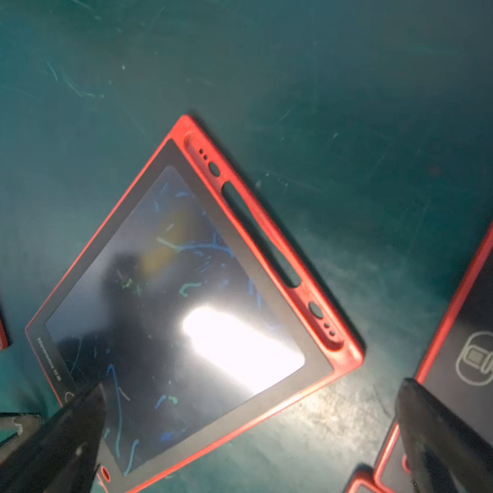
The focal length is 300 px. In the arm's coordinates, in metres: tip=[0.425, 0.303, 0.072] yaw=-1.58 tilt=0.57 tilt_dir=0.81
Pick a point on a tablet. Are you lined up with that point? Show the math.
Tablet: at (177, 315)
Going straight down, the gripper lands at: (303, 338)
Gap right in the image ≈ -0.076 m
Gap up in the image ≈ 0.000 m
Image right, in the arm's axes = (cos(yaw), sin(yaw)) = (cos(-1.58), sin(-1.58)) = (-0.009, -1.000)
Image up, in the arm's axes = (-sin(yaw), cos(yaw)) = (1.000, -0.009)
Move = gap right × image right + gap up × image up = -0.076 × (-0.009, -1.000) + 0.000 × (1.000, -0.009) = (0.001, 0.076) m
Goal = tip + move = (0.425, 0.303) + (0.001, 0.076) = (0.426, 0.379) m
Length of the move = √(0.001² + 0.076²) = 0.076 m
Lined up (within 0.02 m)? 0.076 ≥ 0.02, so no
